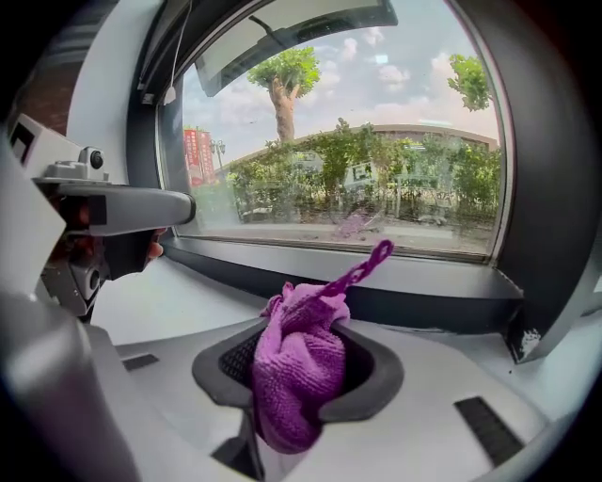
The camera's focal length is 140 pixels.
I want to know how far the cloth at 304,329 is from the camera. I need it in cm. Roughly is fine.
8 cm
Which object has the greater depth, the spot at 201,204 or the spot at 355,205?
the spot at 201,204
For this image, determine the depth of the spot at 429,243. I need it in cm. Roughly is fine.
15 cm
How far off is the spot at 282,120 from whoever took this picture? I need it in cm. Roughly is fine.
18 cm
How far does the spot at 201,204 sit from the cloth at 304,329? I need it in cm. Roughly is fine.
43 cm
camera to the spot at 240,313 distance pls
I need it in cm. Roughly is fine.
17 cm
